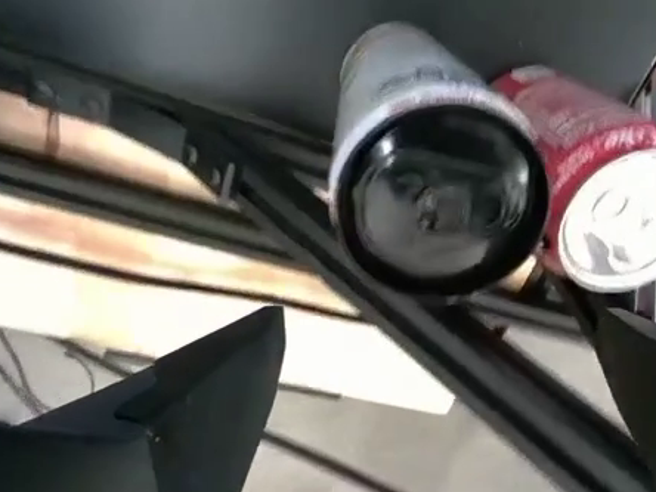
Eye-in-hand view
I need the red can at pixel <613, 195> at the silver can at pixel <435, 166>. Do I move it left or right in the picture?
left
Should the gripper be moved down or up in the picture so that it moves toward the silver can at pixel <435, 166>?
up
